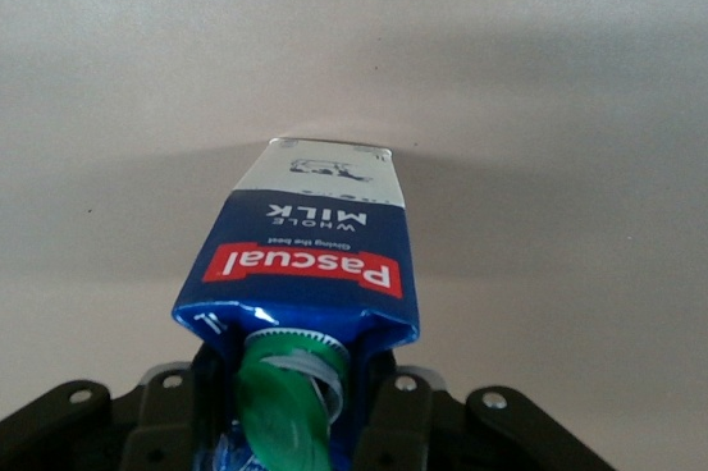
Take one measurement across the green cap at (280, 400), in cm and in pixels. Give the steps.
Physical size: about 2.3 cm
Edge pixels: (235, 393), (326, 408)
Size in the image = sqrt((326 - 235)^2 + (408 - 393)^2) = 92 px
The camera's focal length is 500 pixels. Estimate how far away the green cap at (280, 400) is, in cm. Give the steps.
Distance from the camera = focal length * physical size / size in the image = 500 * 2.3 / 92 = 12.5 cm
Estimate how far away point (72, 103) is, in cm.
30.4
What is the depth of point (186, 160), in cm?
31.4
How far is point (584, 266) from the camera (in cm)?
33.1
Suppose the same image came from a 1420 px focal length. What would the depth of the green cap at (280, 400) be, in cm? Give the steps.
Distance from the camera = focal length * physical size / size in the image = 1420 * 2.3 / 92 = 35.5 cm
